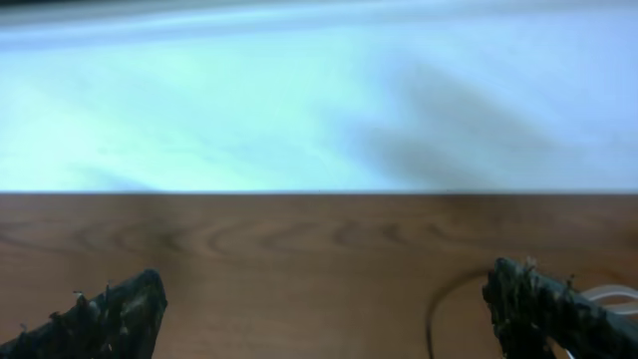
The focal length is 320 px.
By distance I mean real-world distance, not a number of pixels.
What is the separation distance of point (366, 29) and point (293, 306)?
0.427 metres

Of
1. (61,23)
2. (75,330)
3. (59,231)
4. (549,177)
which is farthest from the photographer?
(59,231)

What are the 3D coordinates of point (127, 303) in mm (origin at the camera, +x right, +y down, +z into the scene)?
(-46, 31, 78)

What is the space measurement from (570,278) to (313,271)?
1.354 feet

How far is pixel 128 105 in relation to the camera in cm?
48.1

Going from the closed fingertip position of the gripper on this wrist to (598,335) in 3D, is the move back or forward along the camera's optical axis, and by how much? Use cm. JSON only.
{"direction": "back", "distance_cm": 3.7}

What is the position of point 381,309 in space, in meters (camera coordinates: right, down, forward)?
(0.105, 0.211, 0.516)

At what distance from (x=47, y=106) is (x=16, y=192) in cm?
40.1

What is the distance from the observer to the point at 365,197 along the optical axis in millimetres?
632

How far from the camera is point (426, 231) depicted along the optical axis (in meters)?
0.580

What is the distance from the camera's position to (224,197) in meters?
0.670

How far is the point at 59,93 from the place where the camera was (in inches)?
18.49

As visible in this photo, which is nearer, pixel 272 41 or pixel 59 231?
pixel 272 41

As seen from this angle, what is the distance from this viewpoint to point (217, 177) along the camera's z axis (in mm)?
628

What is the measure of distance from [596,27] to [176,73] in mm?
487

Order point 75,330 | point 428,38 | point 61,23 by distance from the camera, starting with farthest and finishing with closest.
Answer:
point 61,23, point 428,38, point 75,330

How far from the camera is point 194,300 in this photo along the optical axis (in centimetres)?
55.8

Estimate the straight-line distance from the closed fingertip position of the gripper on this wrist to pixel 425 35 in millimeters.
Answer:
349

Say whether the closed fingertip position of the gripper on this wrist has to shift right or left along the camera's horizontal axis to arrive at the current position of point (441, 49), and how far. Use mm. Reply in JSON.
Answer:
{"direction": "right", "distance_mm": 144}

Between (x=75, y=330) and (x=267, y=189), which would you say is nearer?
(x=75, y=330)

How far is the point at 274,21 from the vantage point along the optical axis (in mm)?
363

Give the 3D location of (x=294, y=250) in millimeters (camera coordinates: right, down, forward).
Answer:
(-39, 132, 589)

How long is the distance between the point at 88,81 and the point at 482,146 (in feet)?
1.923

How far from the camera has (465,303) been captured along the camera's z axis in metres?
0.507

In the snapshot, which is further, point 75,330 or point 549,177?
point 549,177

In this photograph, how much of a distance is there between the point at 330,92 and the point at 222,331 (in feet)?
1.357

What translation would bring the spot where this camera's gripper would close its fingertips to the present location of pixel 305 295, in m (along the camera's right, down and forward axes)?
(-0.017, 0.163, 0.448)
